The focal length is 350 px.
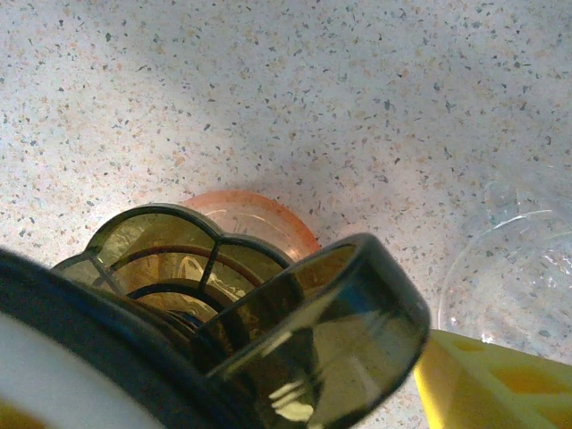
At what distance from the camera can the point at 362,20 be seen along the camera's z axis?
17.9 cm

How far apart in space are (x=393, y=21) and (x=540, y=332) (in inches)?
7.27

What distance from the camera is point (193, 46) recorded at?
0.187 m

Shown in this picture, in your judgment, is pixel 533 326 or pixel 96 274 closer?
pixel 96 274

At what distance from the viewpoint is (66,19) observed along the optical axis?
0.624 feet

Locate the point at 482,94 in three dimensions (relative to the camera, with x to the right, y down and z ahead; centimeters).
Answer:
(10.0, -6.4, 17.8)

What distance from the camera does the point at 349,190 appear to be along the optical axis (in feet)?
0.621

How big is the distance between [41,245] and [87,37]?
0.122 m

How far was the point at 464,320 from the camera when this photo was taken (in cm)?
19.3

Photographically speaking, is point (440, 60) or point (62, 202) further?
point (62, 202)

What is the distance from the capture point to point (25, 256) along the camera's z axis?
0.208 metres

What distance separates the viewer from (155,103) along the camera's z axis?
0.192m

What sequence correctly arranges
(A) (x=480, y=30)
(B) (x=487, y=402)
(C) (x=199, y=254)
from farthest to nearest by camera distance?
(A) (x=480, y=30)
(C) (x=199, y=254)
(B) (x=487, y=402)

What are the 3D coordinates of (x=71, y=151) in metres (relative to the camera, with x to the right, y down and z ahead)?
(-0.123, -0.038, 0.199)

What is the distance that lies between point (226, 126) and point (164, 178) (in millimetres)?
46

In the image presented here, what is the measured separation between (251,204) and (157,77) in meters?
0.086

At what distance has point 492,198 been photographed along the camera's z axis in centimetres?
18.4
